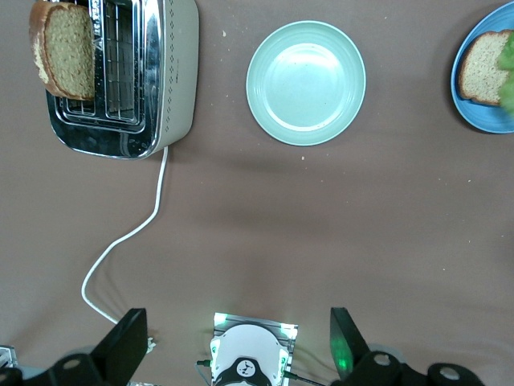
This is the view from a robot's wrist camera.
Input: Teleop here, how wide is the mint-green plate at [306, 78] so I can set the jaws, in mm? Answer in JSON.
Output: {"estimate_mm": 198}
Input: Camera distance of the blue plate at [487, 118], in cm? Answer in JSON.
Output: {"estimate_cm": 52.7}
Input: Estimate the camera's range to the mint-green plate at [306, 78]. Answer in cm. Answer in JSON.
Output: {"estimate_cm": 53.1}
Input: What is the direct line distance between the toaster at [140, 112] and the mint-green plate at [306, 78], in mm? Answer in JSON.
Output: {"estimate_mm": 285}
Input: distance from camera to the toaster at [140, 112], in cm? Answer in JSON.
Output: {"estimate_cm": 39.7}
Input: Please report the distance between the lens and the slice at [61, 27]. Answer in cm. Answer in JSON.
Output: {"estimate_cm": 34.6}
